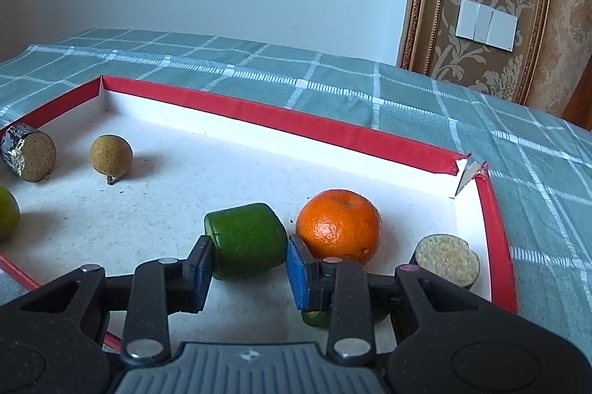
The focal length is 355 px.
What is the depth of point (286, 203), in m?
0.217
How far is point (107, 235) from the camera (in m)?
0.183
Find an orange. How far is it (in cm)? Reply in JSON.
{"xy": [339, 226], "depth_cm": 15.7}
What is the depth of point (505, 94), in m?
0.714
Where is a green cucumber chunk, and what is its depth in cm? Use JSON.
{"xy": [246, 240], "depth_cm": 13.7}
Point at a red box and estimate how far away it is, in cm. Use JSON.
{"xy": [496, 232], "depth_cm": 15.9}
